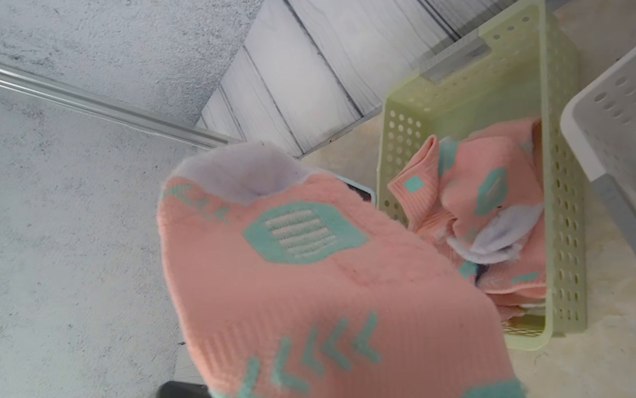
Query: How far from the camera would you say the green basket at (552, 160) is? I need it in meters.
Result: I'd estimate 0.299 m.
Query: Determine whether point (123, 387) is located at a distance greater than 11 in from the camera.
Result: yes
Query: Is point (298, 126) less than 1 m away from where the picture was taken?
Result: yes
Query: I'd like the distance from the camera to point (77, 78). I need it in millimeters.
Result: Close to 660 mm.
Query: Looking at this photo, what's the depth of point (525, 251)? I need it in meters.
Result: Its depth is about 0.333 m.
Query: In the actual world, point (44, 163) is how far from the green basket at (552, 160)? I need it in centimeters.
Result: About 78.8 cm apart.
